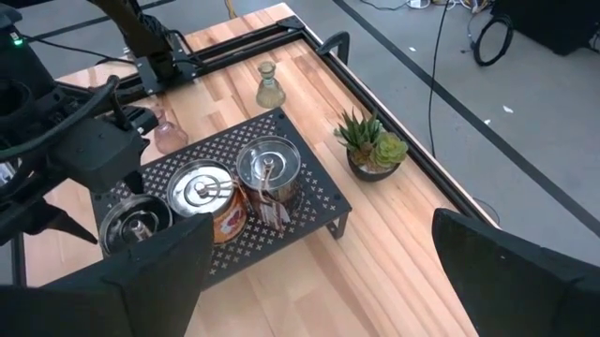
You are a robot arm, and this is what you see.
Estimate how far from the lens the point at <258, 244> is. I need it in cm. around 39.7cm
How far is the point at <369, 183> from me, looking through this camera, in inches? around 23.4in
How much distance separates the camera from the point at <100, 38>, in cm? around 238.4cm
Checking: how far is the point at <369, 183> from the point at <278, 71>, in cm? around 38.0cm
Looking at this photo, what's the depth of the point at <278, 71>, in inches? around 30.4in
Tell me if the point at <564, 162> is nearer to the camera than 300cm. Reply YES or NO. YES
